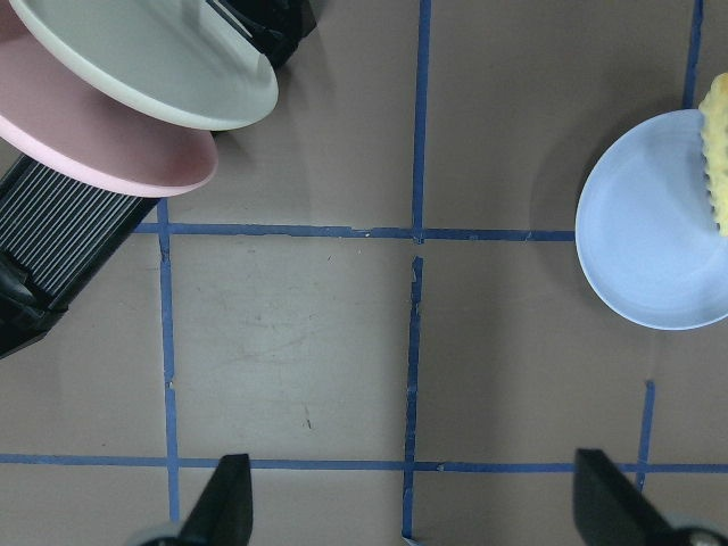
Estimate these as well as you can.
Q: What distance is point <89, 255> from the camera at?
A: 49.2 centimeters from the camera.
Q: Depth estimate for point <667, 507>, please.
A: I'd estimate 55.3 centimeters.
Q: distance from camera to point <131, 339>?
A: 51.6 centimeters or so.
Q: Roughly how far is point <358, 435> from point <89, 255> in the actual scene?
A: They're about 31.2 centimeters apart.
